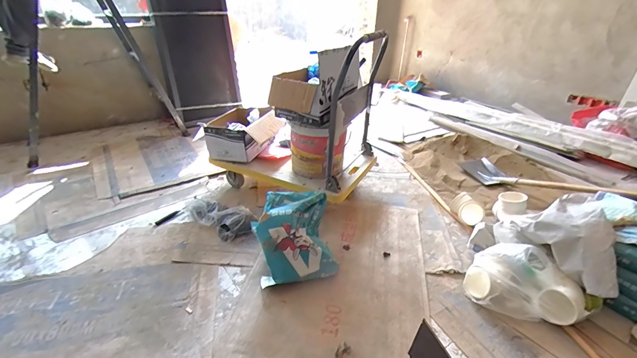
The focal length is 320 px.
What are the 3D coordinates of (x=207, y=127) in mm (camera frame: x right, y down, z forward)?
(-603, -280, 1766)

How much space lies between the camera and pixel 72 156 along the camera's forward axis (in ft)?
7.810

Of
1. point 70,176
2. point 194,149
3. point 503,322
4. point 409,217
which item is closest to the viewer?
point 503,322

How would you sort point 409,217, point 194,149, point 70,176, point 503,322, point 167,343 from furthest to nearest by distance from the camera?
point 194,149 → point 70,176 → point 409,217 → point 503,322 → point 167,343

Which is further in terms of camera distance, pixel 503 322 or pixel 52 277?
pixel 52 277

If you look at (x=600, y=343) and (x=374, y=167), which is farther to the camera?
(x=374, y=167)

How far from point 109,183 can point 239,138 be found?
2.695 ft

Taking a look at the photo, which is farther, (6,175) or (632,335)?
(6,175)

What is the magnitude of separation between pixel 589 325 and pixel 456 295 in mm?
434

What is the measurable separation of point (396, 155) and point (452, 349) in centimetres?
144.1

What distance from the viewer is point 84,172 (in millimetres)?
1980

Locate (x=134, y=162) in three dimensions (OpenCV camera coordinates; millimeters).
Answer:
(-1263, -117, 2227)

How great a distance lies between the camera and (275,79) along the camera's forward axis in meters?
1.385

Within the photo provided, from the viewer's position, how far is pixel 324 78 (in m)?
1.351

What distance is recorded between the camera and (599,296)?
42.17 inches

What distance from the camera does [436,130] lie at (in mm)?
2730

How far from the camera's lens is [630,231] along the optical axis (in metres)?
1.126

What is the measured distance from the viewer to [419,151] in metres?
2.335

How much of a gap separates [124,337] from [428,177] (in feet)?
5.594

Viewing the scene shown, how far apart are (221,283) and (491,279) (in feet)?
3.345

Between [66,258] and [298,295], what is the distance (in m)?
1.026

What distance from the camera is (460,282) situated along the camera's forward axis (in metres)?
1.307

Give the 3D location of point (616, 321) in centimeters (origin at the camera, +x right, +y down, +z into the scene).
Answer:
(104.6, 49.8, 113.7)
